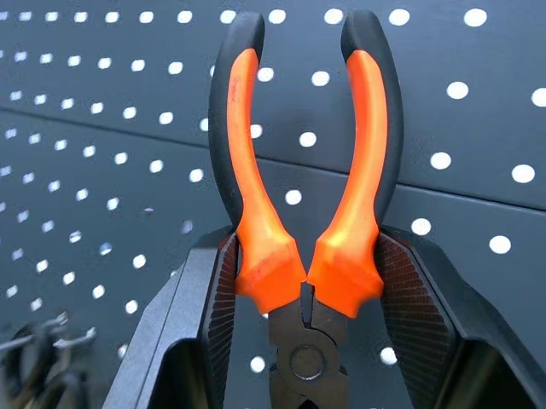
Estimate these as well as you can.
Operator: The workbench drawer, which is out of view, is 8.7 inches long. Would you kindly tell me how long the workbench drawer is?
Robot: The workbench drawer is 8.7 inches long.
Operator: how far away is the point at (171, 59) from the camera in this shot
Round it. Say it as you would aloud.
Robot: seventeen centimetres
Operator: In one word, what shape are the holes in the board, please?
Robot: Round
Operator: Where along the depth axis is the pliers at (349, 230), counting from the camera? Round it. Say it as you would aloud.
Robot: nine centimetres
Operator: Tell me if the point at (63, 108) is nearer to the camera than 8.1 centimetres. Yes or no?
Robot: no
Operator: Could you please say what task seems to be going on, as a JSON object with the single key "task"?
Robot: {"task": "gripping or reaching for a pair of pliers at a pegboard"}
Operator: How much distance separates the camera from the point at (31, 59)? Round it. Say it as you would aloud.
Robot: twenty centimetres
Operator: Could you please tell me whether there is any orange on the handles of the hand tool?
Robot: Yes, the handles are partly orange.
